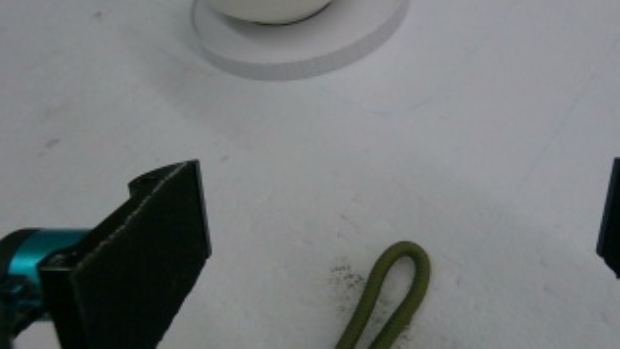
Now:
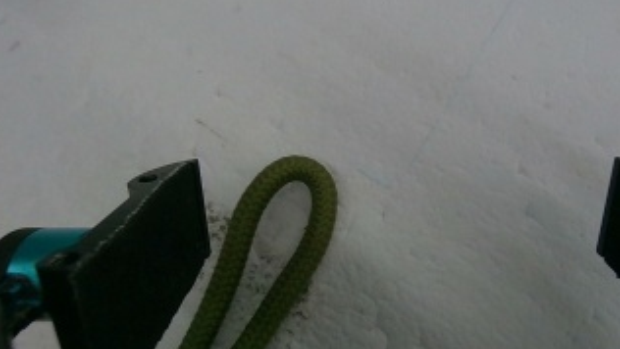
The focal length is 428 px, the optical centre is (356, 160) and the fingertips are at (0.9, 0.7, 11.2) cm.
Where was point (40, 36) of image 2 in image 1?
[241, 154]
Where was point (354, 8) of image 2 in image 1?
[439, 157]
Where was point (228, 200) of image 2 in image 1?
[360, 265]
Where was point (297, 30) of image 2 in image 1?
[403, 167]
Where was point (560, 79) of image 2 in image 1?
[565, 212]
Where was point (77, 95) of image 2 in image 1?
[264, 192]
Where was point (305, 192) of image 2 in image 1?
[410, 263]
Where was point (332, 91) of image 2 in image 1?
[426, 205]
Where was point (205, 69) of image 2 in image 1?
[345, 185]
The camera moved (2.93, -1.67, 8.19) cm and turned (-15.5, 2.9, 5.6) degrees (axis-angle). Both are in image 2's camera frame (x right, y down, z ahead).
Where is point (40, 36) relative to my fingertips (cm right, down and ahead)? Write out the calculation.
Same point in image 1: (241, 154)
Lens distortion: small
Corrected for the turn = (241, 154) rotated by (15.5, -2.9, -5.6) degrees = (207, 47)
Parallax in x = 207 − 40 = 167 px
Pixels from centre = 207 − 356 = -149 px
Depth = (focal length × move right − pixels from centre × move ahead) ÷ parallax = (428 × 2.93 − (-149) × 8.19) ÷ 167 = (1254.04 − (-1220.31)) ÷ 167 = 2474.35 ÷ 167 = 14.8 cm
Right of the camera ≈ -11.1 cm
Down from the camera ≈ -4.3 cm
From the fingertips = (right, down, depth) − fingertips = (-11.1, -4.3, 14.8) − (0.9, 0.7, 11.2) = (-12.0, -5.0, 3.6) cm
Is that point where the fingertips would close? no
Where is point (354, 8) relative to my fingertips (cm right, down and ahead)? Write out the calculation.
Same point in image 1: (439, 157)
Lens distortion: small
Corrected for the turn = (439, 157) rotated by (15.5, -2.9, -5.6) degrees = (413, 31)
Parallax in x = 413 − 354 = 59 px
Pixels from centre = 413 − 356 = 57 px
Depth = (focal length × move right − pixels from centre × move ahead) ÷ parallax = (428 × 2.93 − 57 × 8.19) ÷ 59 = (1254.04 − 466.83) ÷ 59 = 787.21 ÷ 59 = 13.3 cm
Right of the camera = (x − centre x) × depth ÷ focal length = (354 − 356) × 13.3 ÷ 428 = -0.1 cm
Down from the camera = (y − centre y) × depth ÷ focal length = (8 − 160) × 13.3 ÷ 428 = -4.7 cm
From the fingertips = (right, down, depth) − fingertips = (-0.1, -4.7, 13.3) − (0.9, 0.7, 11.2) = (-1.0, -5.4, 2.1) cm
Is that point where the fingertips would close? no
